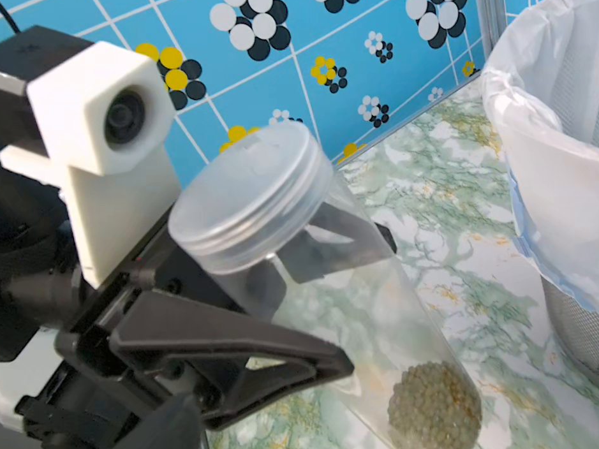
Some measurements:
Point column 388, row 115 lies at roughly 80 centimeters from the camera.
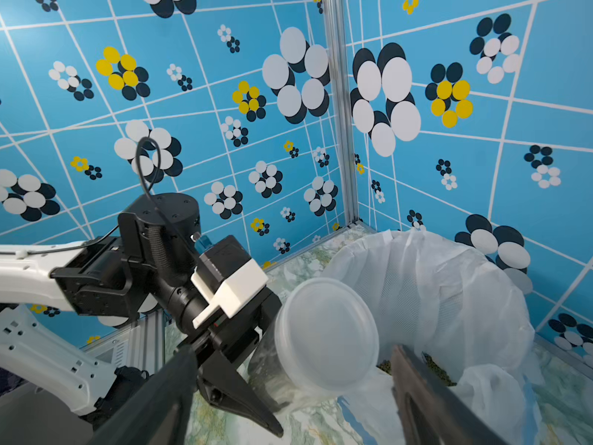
Point column 342, row 189 lies at roughly 91 centimeters from the camera.
